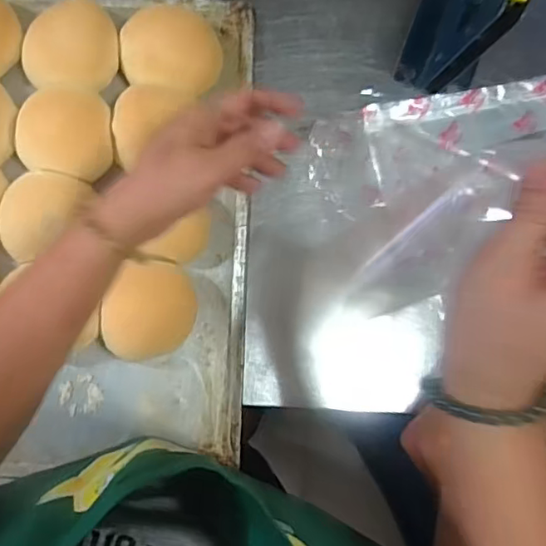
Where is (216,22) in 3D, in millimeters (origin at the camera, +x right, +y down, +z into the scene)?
(-57, -246, 533)

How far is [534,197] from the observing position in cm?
27.4

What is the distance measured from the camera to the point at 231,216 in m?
0.512

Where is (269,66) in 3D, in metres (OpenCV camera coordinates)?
(-0.006, -0.202, 0.542)

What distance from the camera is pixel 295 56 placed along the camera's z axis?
1.810 ft

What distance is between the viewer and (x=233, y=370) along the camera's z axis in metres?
0.500

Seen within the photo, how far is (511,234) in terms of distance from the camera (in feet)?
0.907

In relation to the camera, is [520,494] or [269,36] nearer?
[520,494]

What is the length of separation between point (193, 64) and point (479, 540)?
40.3 cm

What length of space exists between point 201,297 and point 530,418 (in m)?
0.284

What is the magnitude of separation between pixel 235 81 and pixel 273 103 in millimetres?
168

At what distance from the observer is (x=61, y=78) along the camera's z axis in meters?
0.457

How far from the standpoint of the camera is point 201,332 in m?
0.500

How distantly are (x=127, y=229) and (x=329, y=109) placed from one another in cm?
28.7

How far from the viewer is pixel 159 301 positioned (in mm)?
461

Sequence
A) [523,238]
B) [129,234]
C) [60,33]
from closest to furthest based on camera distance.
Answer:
[523,238], [129,234], [60,33]

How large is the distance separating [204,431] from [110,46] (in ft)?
1.165

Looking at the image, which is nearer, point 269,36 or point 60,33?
point 60,33

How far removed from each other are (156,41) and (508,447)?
40.0cm

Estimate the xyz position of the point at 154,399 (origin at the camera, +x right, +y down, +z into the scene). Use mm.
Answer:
(-107, 110, 488)

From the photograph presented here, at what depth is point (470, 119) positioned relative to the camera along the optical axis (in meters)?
0.562

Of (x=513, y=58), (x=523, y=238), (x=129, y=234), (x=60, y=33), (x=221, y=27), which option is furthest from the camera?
(x=513, y=58)

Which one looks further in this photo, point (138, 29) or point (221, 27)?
point (221, 27)
